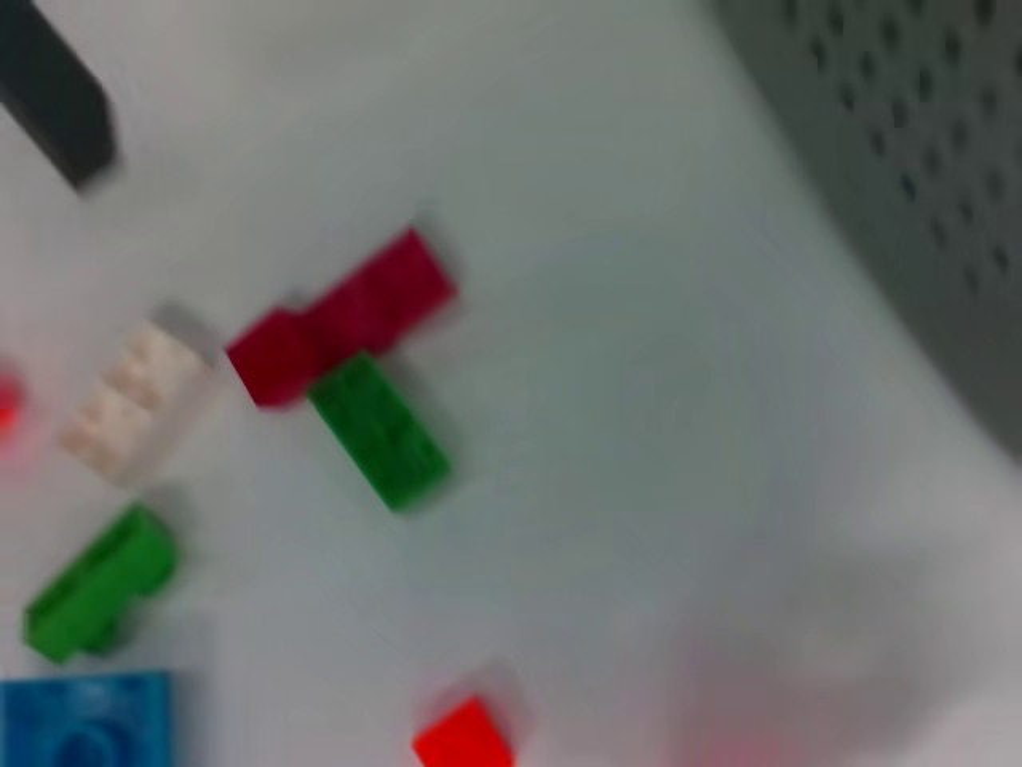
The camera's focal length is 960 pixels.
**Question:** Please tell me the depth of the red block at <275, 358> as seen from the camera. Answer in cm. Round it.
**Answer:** 21 centimetres.

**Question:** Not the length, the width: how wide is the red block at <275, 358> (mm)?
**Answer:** 17 millimetres.

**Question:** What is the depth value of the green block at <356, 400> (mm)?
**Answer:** 208 millimetres.

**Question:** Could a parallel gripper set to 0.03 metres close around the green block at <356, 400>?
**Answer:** Yep.

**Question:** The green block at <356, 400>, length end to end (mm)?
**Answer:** 33 millimetres.

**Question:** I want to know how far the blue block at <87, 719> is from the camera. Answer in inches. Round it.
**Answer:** 8 inches.

